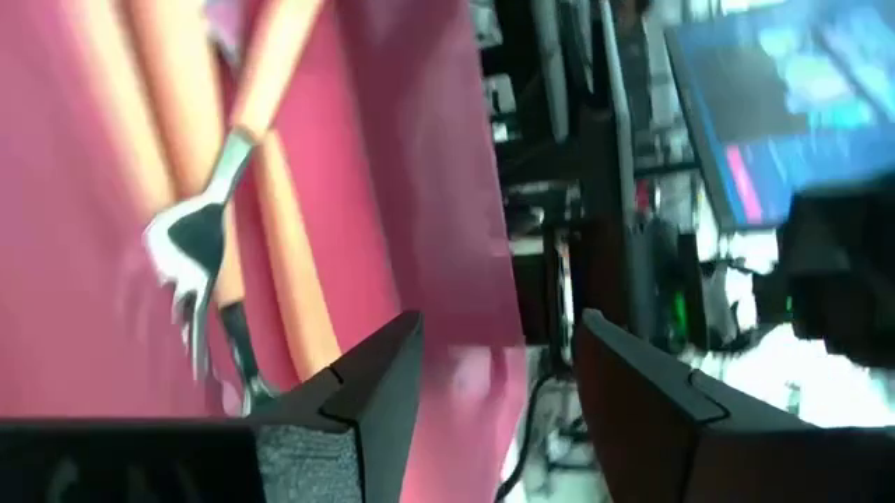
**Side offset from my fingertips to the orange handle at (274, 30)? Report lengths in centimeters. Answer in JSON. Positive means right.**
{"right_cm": -7.6}

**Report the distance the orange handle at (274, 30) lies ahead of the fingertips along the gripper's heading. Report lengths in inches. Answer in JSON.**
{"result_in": 3.5}

